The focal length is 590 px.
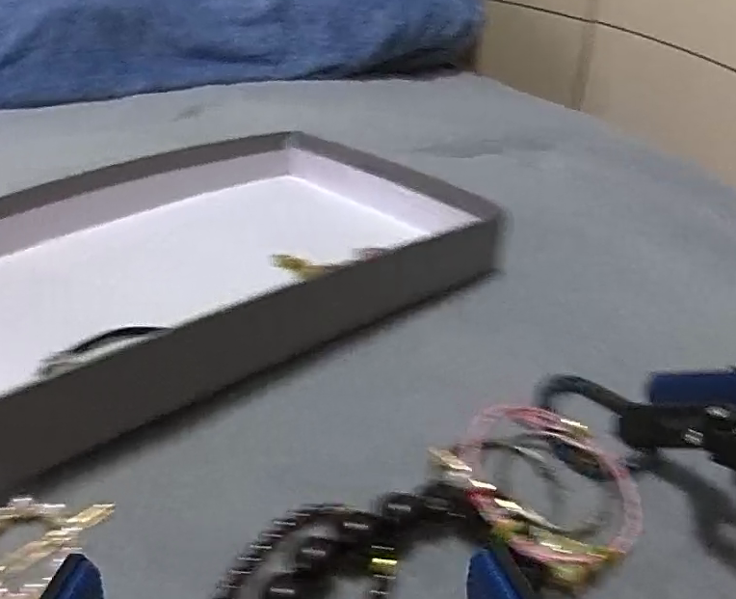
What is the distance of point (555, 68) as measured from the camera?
1552mm

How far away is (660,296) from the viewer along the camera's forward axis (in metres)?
0.358

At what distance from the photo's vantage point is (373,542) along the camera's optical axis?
0.522 ft

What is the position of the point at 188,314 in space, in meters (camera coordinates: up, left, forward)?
(-0.006, 0.081, 0.261)

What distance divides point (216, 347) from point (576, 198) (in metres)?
0.407

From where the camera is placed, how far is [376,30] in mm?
926

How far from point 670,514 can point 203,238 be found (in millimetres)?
276

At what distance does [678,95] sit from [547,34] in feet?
1.480

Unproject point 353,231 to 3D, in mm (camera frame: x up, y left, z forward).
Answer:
(41, 9, 361)

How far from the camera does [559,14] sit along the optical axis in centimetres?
148.4

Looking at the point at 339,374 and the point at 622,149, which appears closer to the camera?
the point at 339,374

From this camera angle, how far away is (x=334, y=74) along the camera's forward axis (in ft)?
3.076

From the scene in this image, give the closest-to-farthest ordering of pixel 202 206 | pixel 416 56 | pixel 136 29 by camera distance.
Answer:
1. pixel 202 206
2. pixel 136 29
3. pixel 416 56

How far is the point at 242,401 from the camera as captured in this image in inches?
8.52

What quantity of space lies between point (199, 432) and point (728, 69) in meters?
1.409

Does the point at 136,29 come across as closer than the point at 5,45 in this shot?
No

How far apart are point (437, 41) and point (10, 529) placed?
1024mm

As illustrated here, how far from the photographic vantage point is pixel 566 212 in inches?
18.54

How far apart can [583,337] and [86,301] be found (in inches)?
9.84

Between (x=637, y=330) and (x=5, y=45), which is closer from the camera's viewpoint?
(x=637, y=330)

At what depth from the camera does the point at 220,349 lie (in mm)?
203

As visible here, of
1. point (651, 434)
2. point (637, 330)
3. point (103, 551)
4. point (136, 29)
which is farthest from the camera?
point (136, 29)

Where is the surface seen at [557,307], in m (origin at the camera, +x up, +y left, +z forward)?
(-0.002, -0.106, 0.320)
